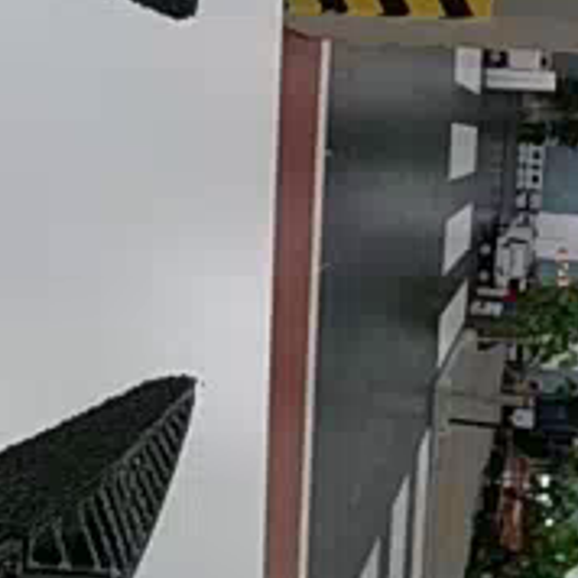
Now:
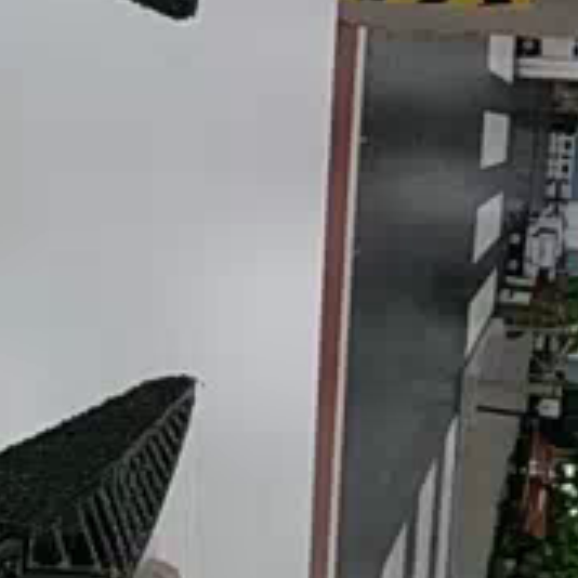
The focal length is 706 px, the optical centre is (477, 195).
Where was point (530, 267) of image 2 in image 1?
[501, 278]
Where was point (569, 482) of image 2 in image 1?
[544, 492]
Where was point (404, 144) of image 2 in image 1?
[369, 157]
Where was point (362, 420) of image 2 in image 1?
[332, 436]
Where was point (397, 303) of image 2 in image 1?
[367, 316]
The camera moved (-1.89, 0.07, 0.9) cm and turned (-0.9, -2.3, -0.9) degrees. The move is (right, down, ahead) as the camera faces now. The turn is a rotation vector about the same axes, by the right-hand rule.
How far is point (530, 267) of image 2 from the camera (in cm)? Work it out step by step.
In image 1: (501, 278)
Lens distortion: small
With the camera's turn undone = (501, 278) rotated by (0.9, 2.3, 0.9) degrees = (528, 268)
Parallax in x = 528 - 530 = -2 px, too small to triangulate
Depth by eye ≈ 961.0 cm
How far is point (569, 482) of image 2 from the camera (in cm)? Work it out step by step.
In image 1: (544, 492)
Lens distortion: small
With the camera's turn undone = (544, 492) rotated by (0.9, 2.3, 0.9) degrees = (568, 482)
Parallax in x = 568 - 569 = -1 px, too small to triangulate
Depth by eye ≈ 1157.8 cm
